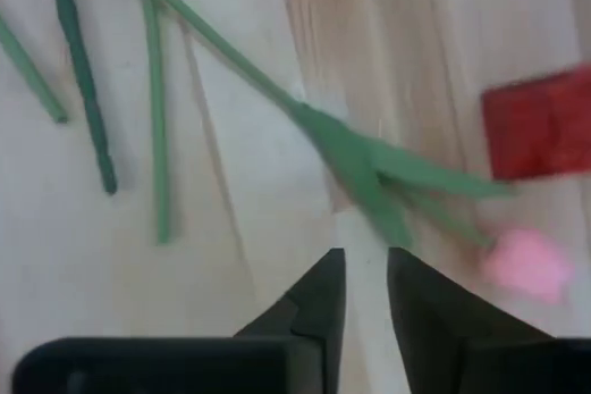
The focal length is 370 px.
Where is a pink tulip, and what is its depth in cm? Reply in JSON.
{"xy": [525, 265], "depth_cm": 18.5}
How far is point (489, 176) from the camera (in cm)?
20.2
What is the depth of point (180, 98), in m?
0.153
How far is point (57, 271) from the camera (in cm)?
14.0
